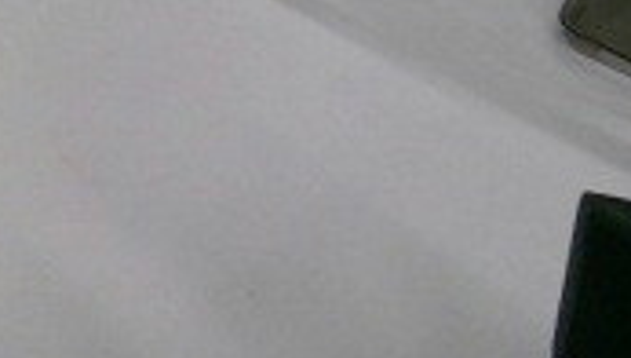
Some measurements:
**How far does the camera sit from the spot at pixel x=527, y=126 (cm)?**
roughly 20.0 cm

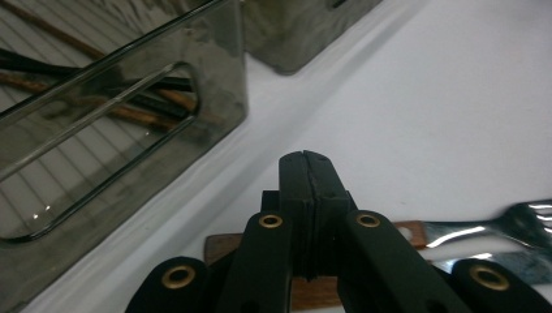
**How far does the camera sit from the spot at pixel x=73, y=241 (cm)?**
roughly 11.5 cm

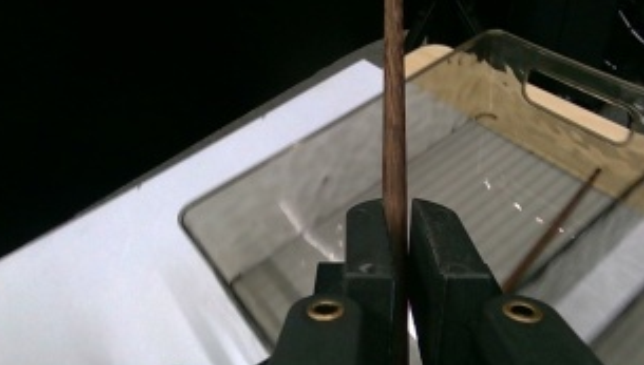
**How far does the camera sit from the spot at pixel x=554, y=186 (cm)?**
roughly 31.4 cm

